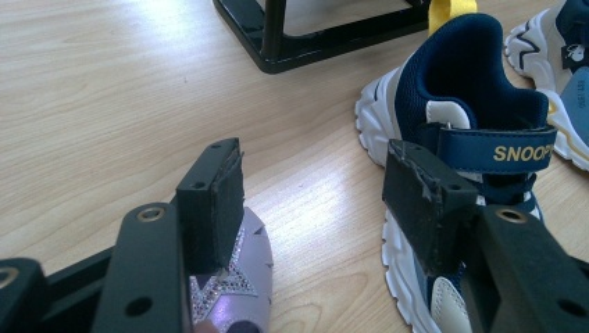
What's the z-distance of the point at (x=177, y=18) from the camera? Approximately 30.4 centimeters.
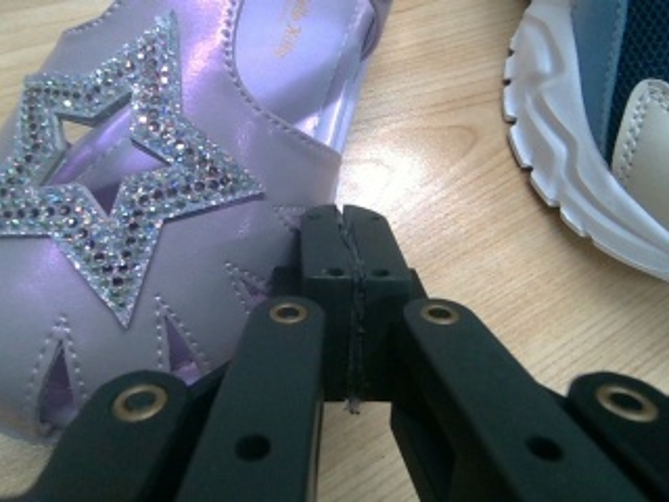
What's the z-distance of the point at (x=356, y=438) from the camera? Approximately 11.2 centimeters.
